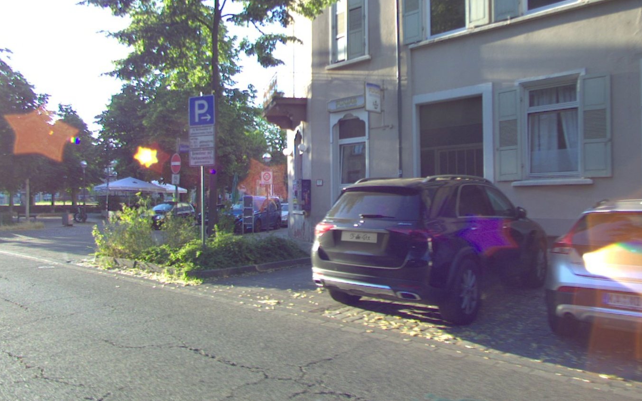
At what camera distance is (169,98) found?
31571 millimetres

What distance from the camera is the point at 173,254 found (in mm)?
10152

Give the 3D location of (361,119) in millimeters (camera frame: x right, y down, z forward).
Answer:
(1224, -2402, 14307)

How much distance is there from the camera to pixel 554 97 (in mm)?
11383

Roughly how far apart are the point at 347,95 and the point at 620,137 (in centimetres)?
738

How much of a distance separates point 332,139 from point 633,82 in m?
8.05

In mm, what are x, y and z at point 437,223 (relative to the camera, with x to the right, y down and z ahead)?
(1298, 251, 5306)

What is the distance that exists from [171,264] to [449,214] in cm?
616

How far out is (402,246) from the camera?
17.2ft

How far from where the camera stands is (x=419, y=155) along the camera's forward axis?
13269mm

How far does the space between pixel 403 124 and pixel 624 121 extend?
5.21m

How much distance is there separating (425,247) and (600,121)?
736 centimetres

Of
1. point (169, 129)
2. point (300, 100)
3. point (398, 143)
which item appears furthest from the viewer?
point (169, 129)

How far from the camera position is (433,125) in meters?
13.0

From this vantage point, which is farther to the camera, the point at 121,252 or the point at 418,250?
the point at 121,252

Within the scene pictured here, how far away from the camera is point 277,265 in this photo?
1020 centimetres

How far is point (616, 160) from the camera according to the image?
1009cm

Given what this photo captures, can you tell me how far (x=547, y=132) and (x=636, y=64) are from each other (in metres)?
2.25

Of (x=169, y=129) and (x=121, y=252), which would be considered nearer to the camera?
(x=121, y=252)

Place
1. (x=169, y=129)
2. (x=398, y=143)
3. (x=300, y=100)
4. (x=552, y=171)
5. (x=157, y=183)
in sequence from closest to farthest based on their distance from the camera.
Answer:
1. (x=552, y=171)
2. (x=398, y=143)
3. (x=300, y=100)
4. (x=169, y=129)
5. (x=157, y=183)

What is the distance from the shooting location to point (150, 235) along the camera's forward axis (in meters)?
11.3

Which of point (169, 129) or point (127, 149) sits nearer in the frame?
point (169, 129)

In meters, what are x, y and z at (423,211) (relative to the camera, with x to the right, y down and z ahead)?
(1.15, 0.12, 5.31)
